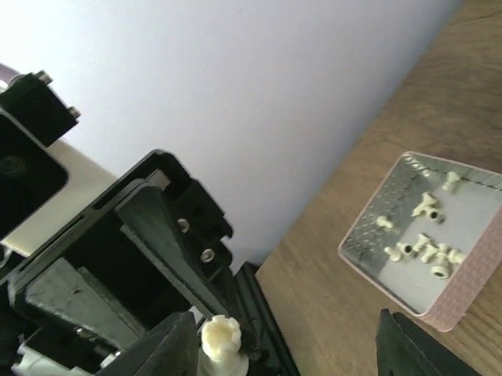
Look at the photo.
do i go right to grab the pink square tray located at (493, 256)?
yes
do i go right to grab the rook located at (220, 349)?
no
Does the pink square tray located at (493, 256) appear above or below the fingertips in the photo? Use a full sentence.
The pink square tray located at (493, 256) appears above the fingertips in the photo.
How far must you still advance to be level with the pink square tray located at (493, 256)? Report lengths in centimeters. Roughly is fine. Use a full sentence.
Looking down the gripper's axis, the fingertips are behind the pink square tray located at (493, 256) by 25 cm.
